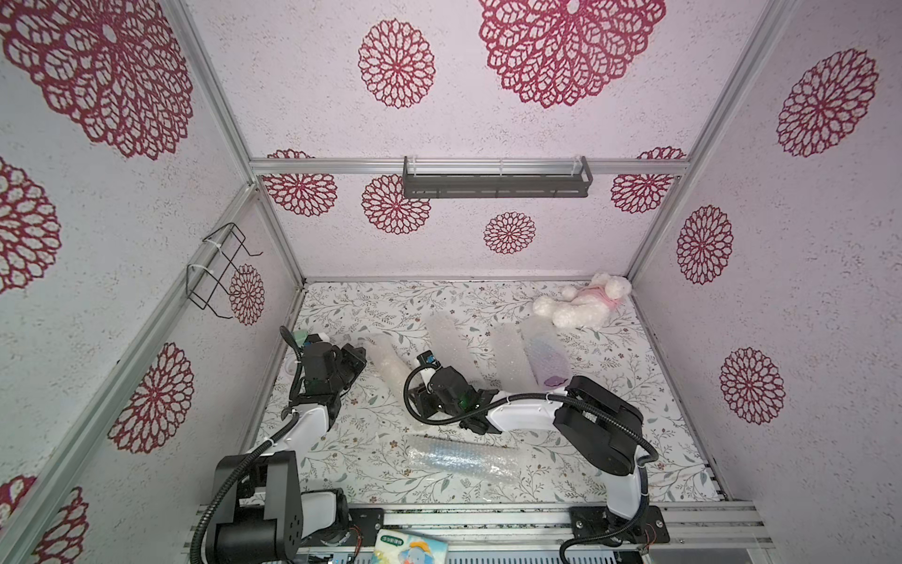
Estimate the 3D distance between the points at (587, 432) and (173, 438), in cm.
79.6
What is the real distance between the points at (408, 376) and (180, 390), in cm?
47.8
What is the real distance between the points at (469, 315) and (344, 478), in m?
0.587
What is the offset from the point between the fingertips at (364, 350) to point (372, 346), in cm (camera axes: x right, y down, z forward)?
0.0, -0.1, 9.4
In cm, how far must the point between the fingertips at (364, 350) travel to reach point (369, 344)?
10.0
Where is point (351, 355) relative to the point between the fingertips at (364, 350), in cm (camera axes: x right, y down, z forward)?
-0.1, -0.1, -11.2
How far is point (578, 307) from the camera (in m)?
1.006
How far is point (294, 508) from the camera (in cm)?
44.5
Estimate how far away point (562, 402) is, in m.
0.536
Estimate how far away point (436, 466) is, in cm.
78.9
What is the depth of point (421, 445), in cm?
80.5
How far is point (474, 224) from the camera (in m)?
1.120
